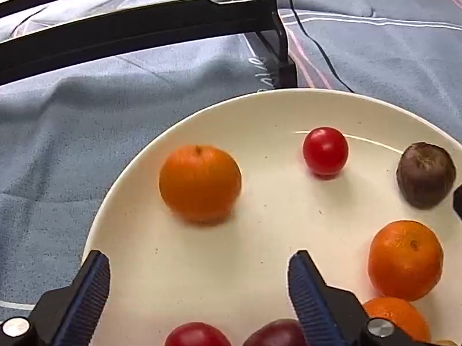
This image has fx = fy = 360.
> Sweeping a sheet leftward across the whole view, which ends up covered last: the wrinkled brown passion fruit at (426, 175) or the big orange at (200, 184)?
The big orange
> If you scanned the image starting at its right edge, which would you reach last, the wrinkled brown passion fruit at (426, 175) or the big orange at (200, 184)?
The big orange
